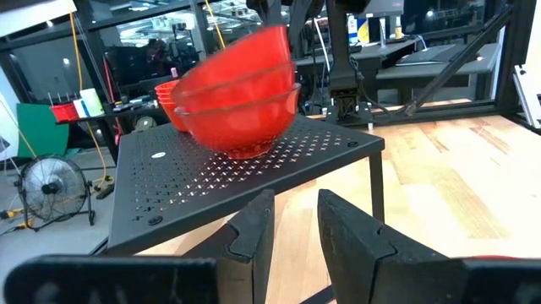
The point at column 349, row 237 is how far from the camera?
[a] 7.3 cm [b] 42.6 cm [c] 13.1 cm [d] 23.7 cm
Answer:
a
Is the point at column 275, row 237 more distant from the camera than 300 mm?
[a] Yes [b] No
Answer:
a
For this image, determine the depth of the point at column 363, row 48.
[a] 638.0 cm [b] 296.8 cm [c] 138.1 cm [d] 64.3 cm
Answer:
c
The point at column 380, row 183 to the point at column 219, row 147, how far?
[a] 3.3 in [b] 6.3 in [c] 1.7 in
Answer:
b
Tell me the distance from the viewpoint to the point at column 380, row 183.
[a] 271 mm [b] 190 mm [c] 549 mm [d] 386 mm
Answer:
a
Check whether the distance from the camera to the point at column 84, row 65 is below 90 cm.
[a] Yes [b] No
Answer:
b
